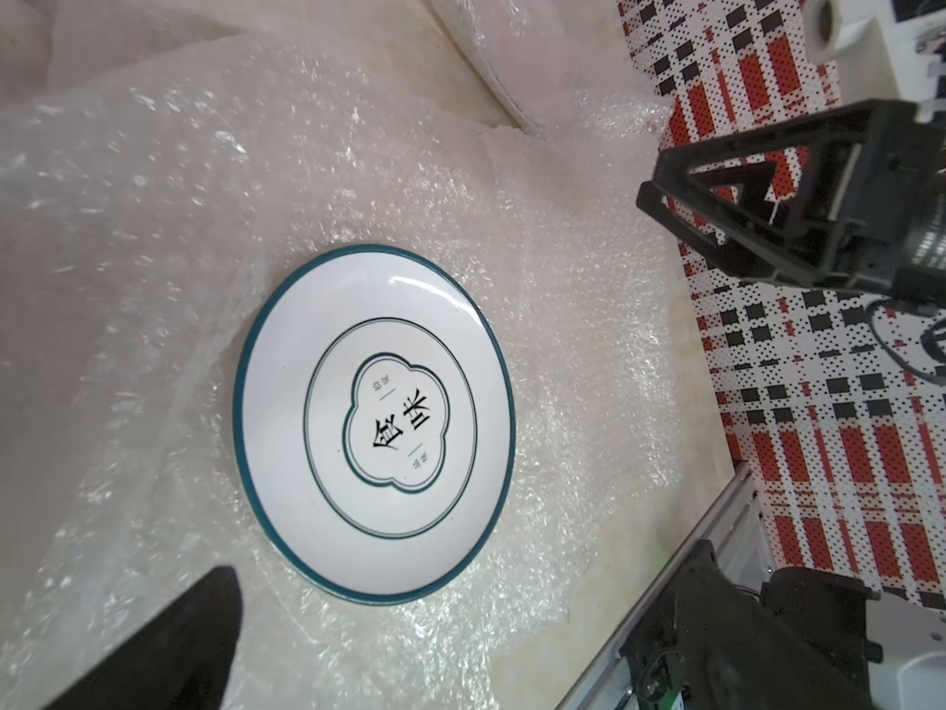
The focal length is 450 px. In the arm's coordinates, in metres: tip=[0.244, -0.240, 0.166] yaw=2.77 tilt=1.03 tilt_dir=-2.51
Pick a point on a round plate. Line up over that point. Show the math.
Round plate: pixel (372, 399)
Going straight down, the gripper lands at: (228, 545)
Offset right in the image ≈ 0.067 m
Offset up in the image ≈ 0.070 m
Image right, in the arm's axes = (cos(yaw), sin(yaw)) = (cos(2.77), sin(2.77)) = (-0.932, 0.363)
Image up, in the arm's axes = (-sin(yaw), cos(yaw)) = (-0.363, -0.932)
Move = offset right * image right + offset up * image up = 0.067 * (-0.932, 0.363) + 0.070 * (-0.363, -0.932) = (-0.088, -0.041) m
New position = tip + move = (0.244, -0.240) + (-0.088, -0.041) = (0.156, -0.281) m
Length of the move = sqrt((-0.088)^2 + (-0.041)^2) = 0.097 m
Lined up to begin with (within 0.02 m)? 0.097 >= 0.02, so no
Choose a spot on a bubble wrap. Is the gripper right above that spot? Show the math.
Bubble wrap: pixel (46, 265)
Going straight down, the gripper lands at: (228, 545)
Offset right in the image ≈ -0.085 m
Offset up in the image ≈ 0.099 m
Image right, in the arm's axes = (cos(yaw), sin(yaw)) = (cos(2.77), sin(2.77)) = (-0.932, 0.363)
Image up, in the arm's axes = (-sin(yaw), cos(yaw)) = (-0.363, -0.932)
Move = offset right * image right + offset up * image up = -0.085 * (-0.932, 0.363) + 0.099 * (-0.363, -0.932) = (0.043, -0.123) m
New position = tip + move = (0.244, -0.240) + (0.043, -0.123) = (0.287, -0.363) m
Length of the move = sqrt(0.043^2 + (-0.123)^2) = 0.130 m
Lined up (within 0.02 m)? 0.130 >= 0.02, so no
